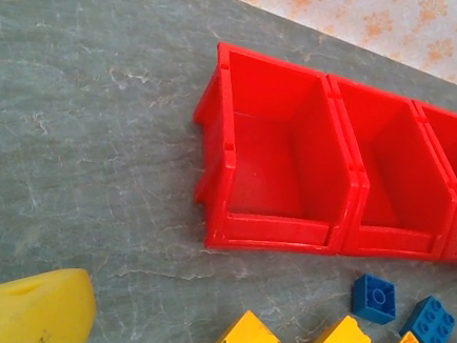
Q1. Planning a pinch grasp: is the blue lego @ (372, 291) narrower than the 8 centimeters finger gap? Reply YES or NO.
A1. YES

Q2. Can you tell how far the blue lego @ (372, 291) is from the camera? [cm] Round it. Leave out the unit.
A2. 36

